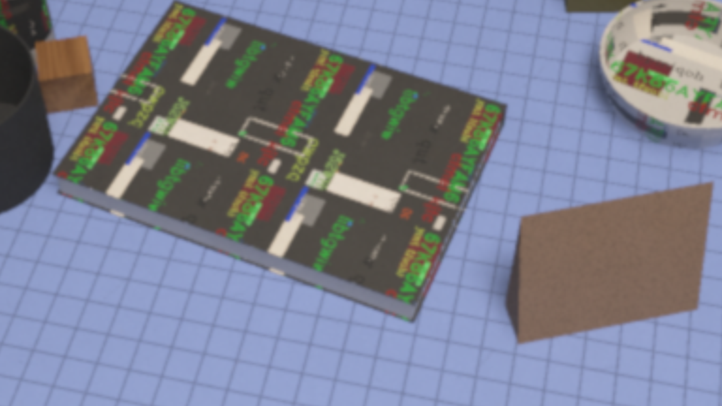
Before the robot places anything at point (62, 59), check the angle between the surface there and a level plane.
about 0°
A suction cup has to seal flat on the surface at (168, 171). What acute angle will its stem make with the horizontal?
about 90°
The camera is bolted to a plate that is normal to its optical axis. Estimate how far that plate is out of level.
about 36°
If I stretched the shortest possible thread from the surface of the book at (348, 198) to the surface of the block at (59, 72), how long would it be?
about 1.0 centimeters
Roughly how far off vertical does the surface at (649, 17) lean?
about 14°
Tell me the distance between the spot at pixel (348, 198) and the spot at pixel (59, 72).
about 19.2 centimeters
